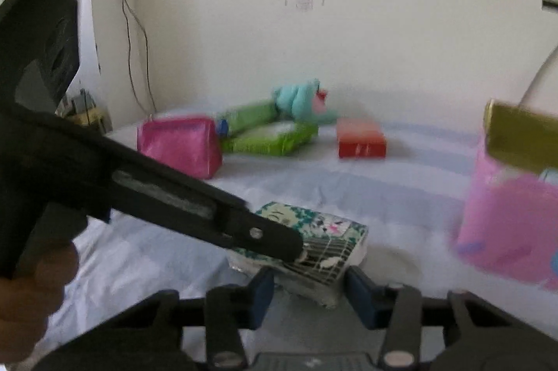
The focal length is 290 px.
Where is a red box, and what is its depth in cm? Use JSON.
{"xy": [360, 140], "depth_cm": 31.9}
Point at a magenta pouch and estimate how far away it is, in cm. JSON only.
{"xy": [180, 144], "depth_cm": 29.0}
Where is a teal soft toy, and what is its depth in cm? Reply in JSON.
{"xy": [302, 97], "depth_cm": 42.2}
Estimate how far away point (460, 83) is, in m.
0.399
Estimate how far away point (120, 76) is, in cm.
65.6
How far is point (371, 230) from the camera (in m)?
0.216
